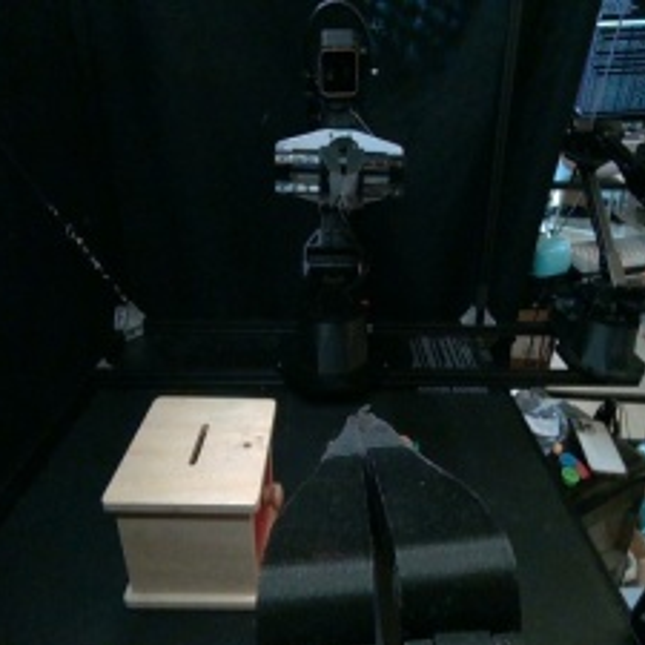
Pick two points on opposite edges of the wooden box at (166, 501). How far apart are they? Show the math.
Physical size ≈ 14.2 cm
Opposite edges: (104, 499), (259, 505)
Size in pixels = √((259 - 104)² + (505 - 499)²) = 155 px
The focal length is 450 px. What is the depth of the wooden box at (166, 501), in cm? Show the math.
Depth = focal length × physical size / size in pixels = 450 × 14.2 / 155 = 41.2 cm
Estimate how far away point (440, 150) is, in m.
0.823
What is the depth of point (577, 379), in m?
0.796
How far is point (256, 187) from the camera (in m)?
0.830
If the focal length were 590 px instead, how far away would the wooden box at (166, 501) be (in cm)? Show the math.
Depth = focal length × physical size / size in pixels = 590 × 14.2 / 155 = 54.1 cm
